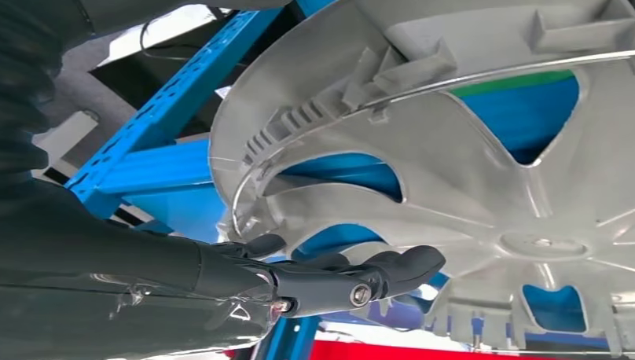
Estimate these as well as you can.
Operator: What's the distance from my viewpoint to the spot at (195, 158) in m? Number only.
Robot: 0.263
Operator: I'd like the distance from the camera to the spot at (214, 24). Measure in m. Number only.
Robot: 0.662
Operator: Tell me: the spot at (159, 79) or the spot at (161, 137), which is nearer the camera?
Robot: spot at (161, 137)
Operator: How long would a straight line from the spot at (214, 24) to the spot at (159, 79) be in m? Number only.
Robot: 0.209
